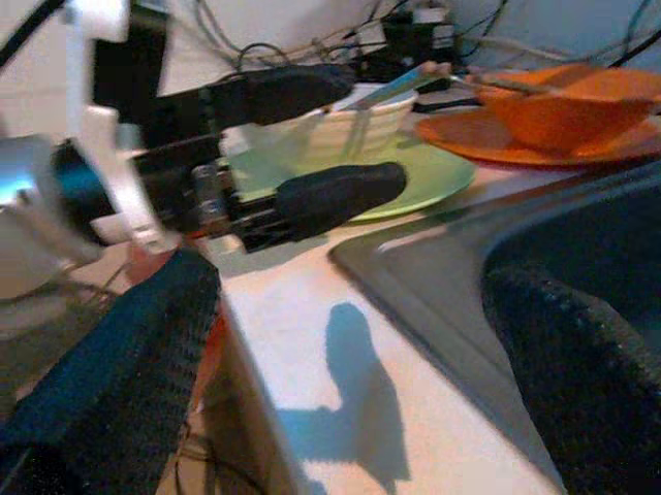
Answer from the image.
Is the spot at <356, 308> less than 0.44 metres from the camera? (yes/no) yes
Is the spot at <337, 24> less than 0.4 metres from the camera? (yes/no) no
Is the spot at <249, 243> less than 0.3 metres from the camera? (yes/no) yes
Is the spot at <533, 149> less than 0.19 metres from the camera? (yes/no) no
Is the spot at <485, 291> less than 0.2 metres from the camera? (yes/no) yes
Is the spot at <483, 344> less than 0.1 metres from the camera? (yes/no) no
